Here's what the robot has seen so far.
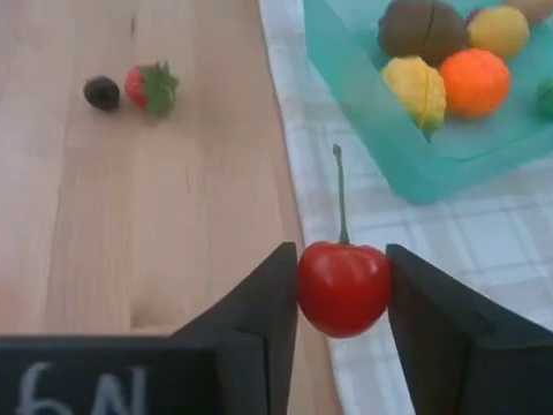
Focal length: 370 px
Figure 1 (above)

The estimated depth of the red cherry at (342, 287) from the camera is 0.088 m.
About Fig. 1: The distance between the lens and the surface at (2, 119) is 0.276 m.
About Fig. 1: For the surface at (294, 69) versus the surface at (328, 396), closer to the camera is the surface at (328, 396).
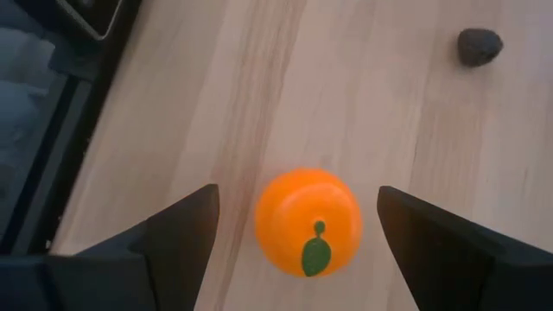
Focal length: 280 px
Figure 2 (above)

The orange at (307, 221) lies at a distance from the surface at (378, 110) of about 0.097 m.
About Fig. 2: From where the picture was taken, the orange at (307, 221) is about 0.119 m away.
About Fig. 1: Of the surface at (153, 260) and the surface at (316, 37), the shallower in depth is the surface at (153, 260).
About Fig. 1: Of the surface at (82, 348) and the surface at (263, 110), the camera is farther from the surface at (263, 110).
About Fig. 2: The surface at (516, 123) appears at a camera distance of 0.192 m.
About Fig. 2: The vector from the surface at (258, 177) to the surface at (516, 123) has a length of 0.184 m.
